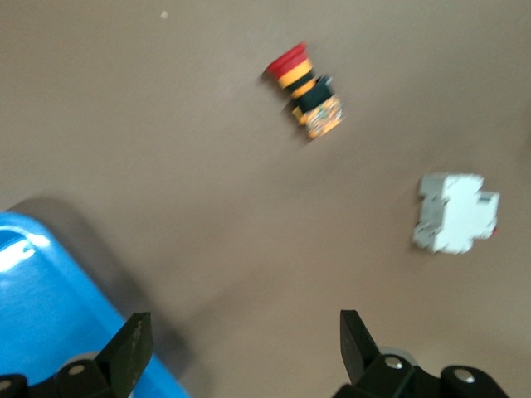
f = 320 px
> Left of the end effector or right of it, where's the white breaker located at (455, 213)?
Right
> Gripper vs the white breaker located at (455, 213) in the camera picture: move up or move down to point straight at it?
Up
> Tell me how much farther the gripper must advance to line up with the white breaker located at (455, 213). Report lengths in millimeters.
Around 158mm
